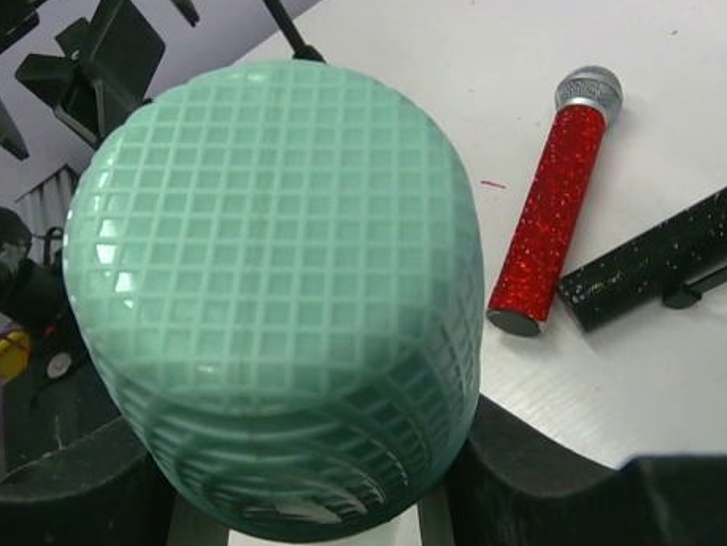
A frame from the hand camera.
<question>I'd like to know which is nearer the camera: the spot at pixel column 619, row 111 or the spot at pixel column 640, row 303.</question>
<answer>spot at pixel column 640, row 303</answer>
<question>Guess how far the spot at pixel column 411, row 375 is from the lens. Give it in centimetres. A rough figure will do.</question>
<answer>6</answer>
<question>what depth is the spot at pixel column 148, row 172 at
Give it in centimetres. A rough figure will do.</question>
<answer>7</answer>
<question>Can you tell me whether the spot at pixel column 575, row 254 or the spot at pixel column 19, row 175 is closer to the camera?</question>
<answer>spot at pixel column 575, row 254</answer>
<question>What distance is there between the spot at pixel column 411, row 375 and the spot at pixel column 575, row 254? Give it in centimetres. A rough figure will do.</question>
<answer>42</answer>
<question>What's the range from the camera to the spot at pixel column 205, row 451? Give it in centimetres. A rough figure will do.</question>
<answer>6</answer>
